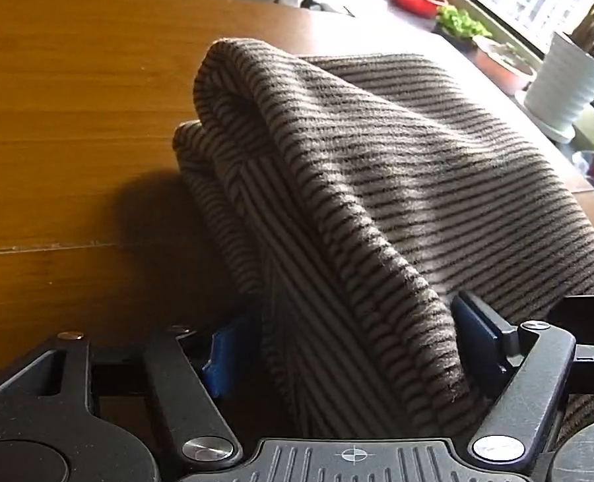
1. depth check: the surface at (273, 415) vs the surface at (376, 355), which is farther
the surface at (273, 415)
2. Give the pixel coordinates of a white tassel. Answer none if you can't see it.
none
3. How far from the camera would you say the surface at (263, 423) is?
6.1 in
